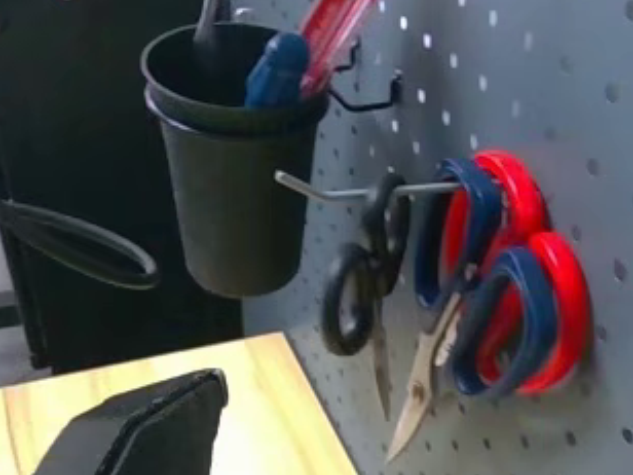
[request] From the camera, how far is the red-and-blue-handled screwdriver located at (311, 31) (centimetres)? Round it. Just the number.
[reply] 34
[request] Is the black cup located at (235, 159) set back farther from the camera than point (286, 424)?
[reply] no
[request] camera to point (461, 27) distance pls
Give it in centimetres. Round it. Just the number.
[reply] 31
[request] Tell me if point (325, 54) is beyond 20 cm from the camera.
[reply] yes
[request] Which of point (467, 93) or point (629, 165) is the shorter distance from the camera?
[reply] point (629, 165)
